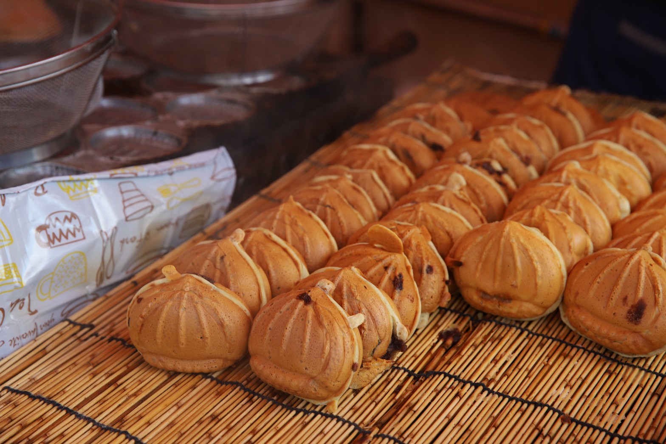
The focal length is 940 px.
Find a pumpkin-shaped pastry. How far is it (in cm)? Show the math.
Pixel: (306, 345)
Edges: (278, 297), (337, 405)
Apparent span = √((337 - 278)² + (405 - 297)²) = 123 px
True span ≈ 7.0 cm
Distance from the camera = focal length · true span / apparent span = 940 · 7.0 / 123 = 53.5 cm
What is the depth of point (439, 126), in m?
0.773
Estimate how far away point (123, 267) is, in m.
0.657
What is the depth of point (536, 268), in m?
0.585
